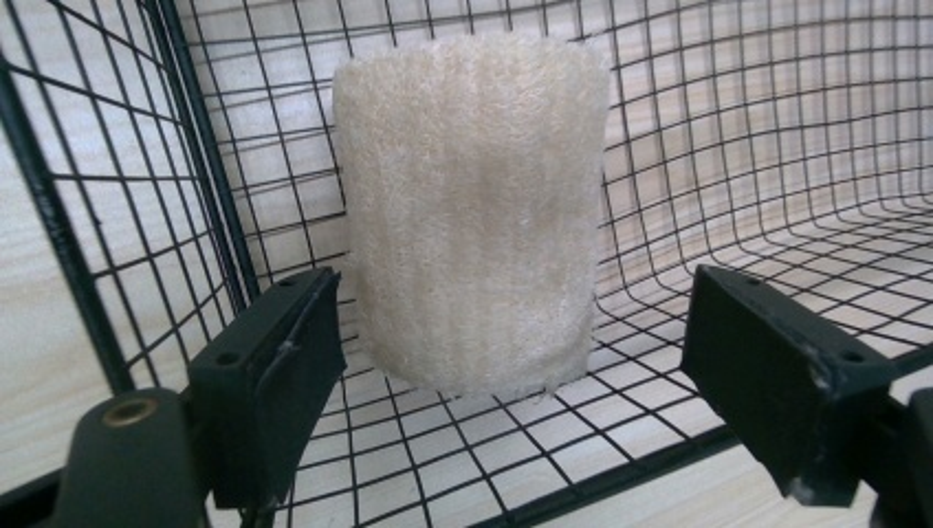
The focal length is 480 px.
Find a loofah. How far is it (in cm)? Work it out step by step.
Position in the image: (472, 115)
Opposite edges: (470, 38), (470, 392)
Apparent span = 392 - 38 = 354 px
Actual span ≈ 7.2 cm
Distance = focal length × actual span / apparent span = 480 × 7.2 / 354 = 9.8 cm
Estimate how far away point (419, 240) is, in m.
0.10
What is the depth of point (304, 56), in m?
0.14
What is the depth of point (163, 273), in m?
0.14
